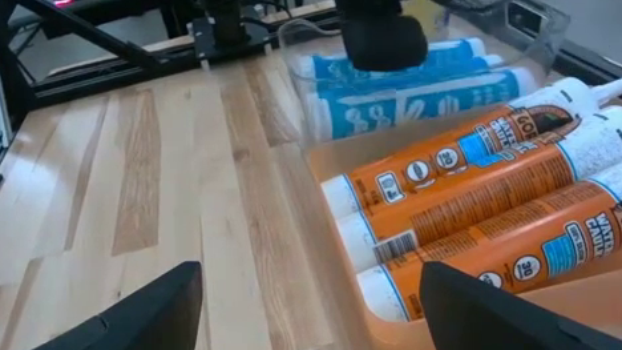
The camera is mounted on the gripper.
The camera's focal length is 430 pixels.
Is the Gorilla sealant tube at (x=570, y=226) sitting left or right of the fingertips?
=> Right
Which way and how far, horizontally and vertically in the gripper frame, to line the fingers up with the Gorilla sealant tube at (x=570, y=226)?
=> Right: 16.9 cm, down: 5.0 cm
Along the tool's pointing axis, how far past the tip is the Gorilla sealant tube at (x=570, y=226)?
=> 13.5 cm
